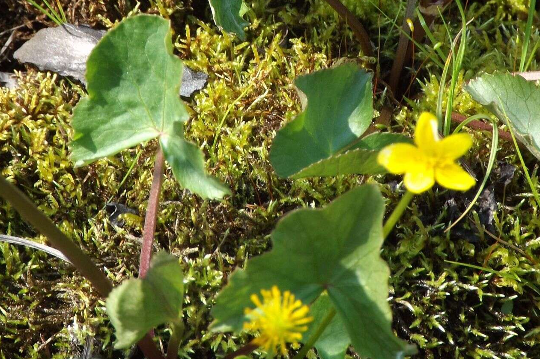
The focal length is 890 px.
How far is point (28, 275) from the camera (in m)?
0.344
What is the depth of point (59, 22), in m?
0.394
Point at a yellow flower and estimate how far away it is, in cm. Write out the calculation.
Pixel: (429, 158)
Edges: (378, 154), (463, 155)
Apparent size = √((463 − 378)² + (155 − 154)²) = 85 px
Real size ≈ 2.5 cm
Depth = focal length × real size / apparent size = 890 × 2.5 / 85 = 26.2 cm
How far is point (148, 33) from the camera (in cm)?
31.0
